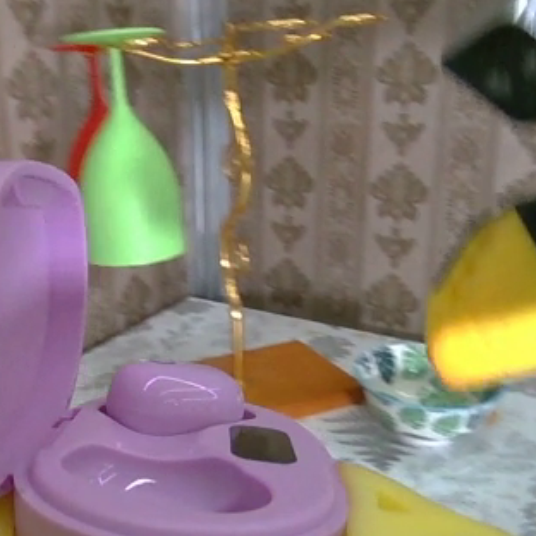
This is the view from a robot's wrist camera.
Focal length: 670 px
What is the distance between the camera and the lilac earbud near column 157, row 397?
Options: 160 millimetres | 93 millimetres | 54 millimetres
93 millimetres
